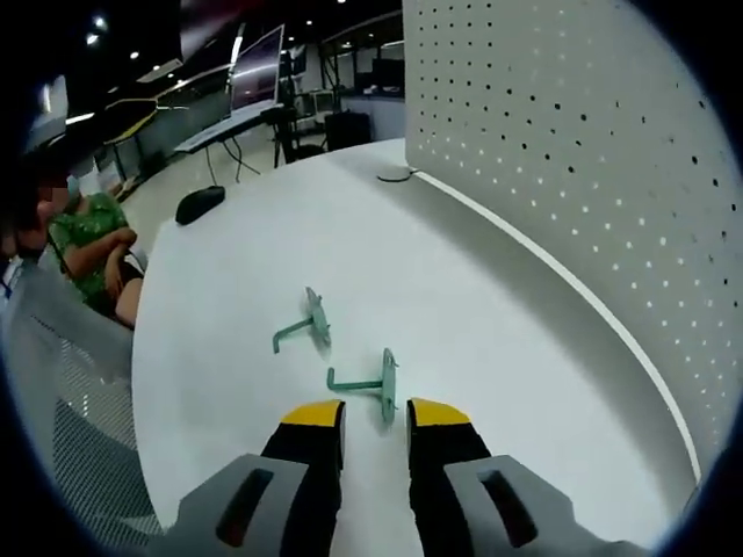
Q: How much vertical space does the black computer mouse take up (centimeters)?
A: roughly 3.2 cm
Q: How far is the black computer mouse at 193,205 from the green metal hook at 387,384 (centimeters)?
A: roughly 39.1 cm
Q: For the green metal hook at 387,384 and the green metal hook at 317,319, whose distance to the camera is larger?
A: the green metal hook at 317,319
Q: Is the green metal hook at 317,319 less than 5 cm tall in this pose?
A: yes
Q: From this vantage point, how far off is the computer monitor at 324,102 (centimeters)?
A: roughly 370.5 cm
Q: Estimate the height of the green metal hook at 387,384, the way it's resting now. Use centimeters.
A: roughly 1.7 cm
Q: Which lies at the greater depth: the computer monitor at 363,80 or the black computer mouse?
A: the computer monitor
